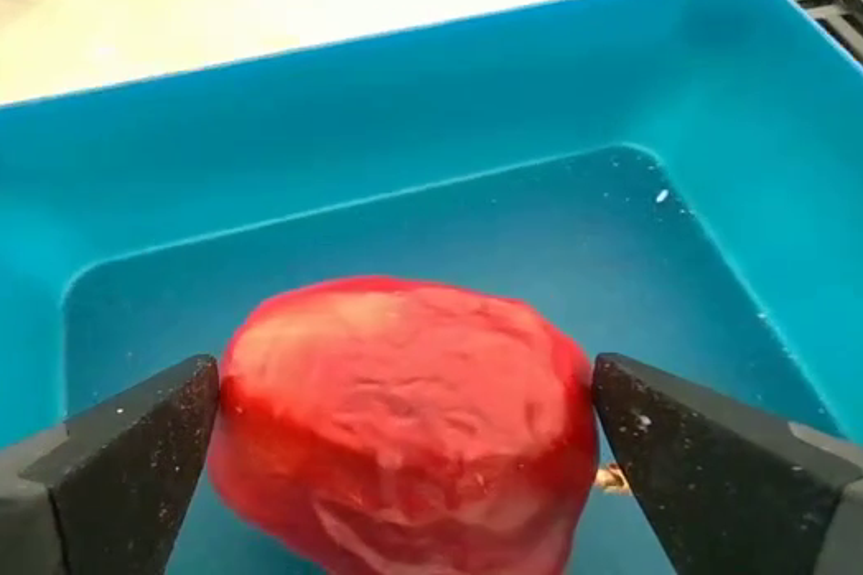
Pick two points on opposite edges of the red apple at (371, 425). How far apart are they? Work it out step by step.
Actual size ≈ 7.3 cm
Endpoints: (216, 425), (595, 425)
Size in the image = 595 - 216 = 379 px
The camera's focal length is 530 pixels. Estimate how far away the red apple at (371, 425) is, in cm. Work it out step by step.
Distance = focal length · actual size / size in the image = 530 · 7.3 / 379 = 10.2 cm
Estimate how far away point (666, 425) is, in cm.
8.5
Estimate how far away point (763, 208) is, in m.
0.192
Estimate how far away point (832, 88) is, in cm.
16.5
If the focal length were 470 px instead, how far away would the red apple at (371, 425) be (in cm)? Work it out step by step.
Distance = focal length · actual size / size in the image = 470 · 7.3 / 379 = 9.1 cm
